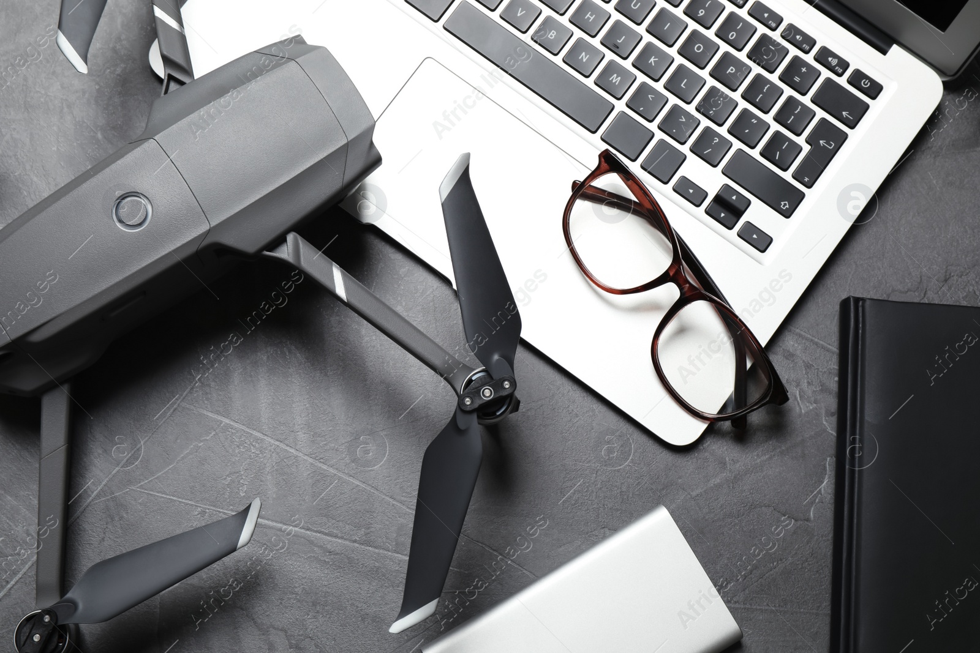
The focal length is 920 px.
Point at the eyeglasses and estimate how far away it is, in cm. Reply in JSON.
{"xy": [699, 308], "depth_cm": 46.5}
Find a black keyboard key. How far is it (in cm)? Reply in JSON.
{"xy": [762, 183], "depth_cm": 45.7}
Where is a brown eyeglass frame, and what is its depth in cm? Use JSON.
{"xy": [683, 283], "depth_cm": 45.2}
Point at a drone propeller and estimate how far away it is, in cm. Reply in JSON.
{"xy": [463, 428], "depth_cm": 40.7}
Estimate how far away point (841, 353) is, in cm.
47.4
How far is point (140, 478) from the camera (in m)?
0.456
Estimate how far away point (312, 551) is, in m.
0.454
